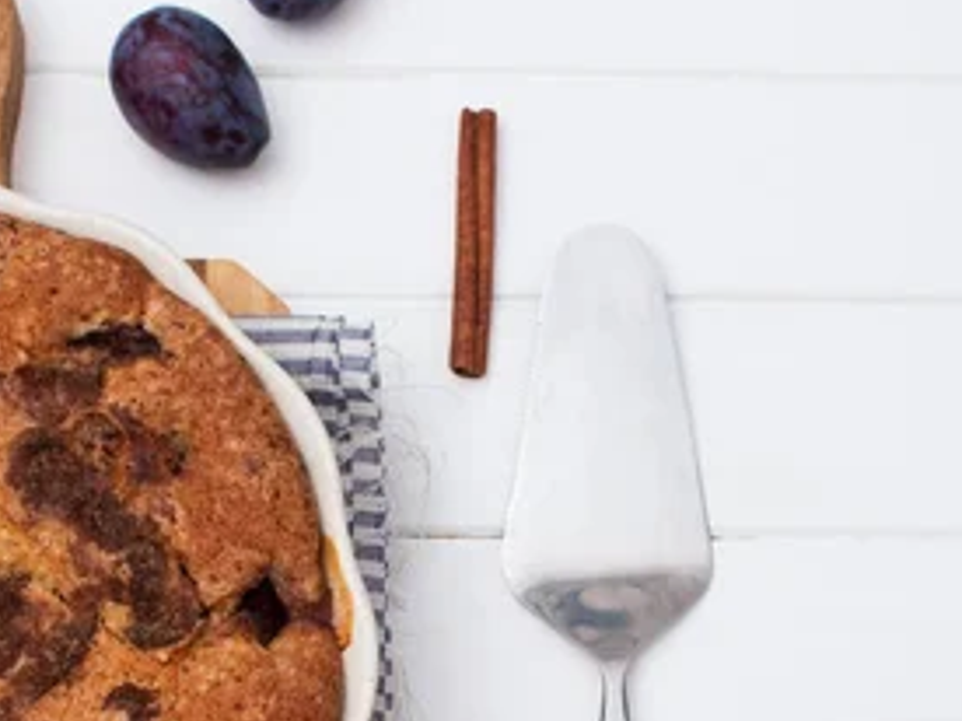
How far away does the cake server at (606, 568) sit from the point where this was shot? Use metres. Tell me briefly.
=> The cake server at (606, 568) sits about 0.819 m away.
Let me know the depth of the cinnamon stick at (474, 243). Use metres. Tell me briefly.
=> Roughly 0.846 m from the viewpoint.
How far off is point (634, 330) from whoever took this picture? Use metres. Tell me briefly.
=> It's 0.839 m away.
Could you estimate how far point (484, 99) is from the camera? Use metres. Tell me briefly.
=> It's roughly 0.872 m from the lens.
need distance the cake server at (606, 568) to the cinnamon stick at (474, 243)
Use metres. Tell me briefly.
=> About 0.105 m apart.
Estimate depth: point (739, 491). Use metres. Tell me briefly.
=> The camera is 0.844 m from point (739, 491).
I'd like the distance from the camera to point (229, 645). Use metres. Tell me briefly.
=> Depth: 0.748 m.
